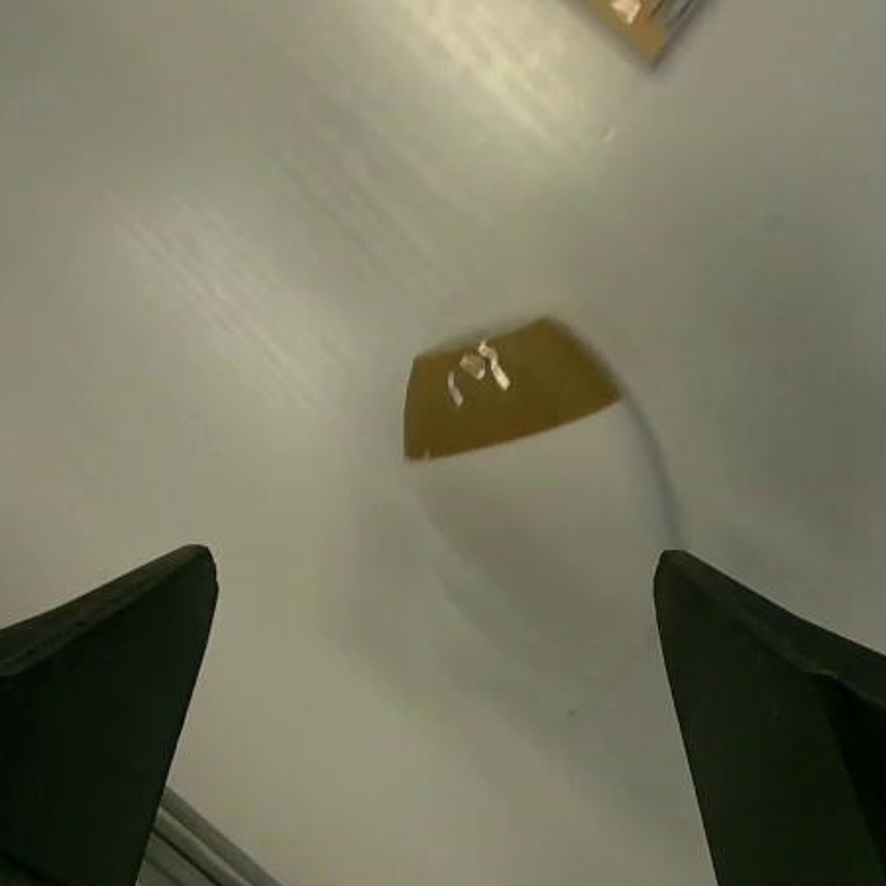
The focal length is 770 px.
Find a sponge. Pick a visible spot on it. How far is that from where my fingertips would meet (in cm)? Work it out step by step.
Where the fingertips would meet: at (431, 565), depth ≈ 14.9 cm
Sponge: at (503, 393), depth ≈ 19.8 cm
Ahead = object depth − fingertip depth = 19.8 − 14.9 = 4.9 cm
Right of the fingertips ≈ 1.7 cm
Down from the fingertips ≈ -3.7 cm
Distance = √(ahead² + right² + down²) = √(4.9² + 1.7² + (-3.7)²) = 6.4 cm
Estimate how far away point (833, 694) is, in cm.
8.0
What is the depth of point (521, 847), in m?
0.25
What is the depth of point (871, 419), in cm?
18.6
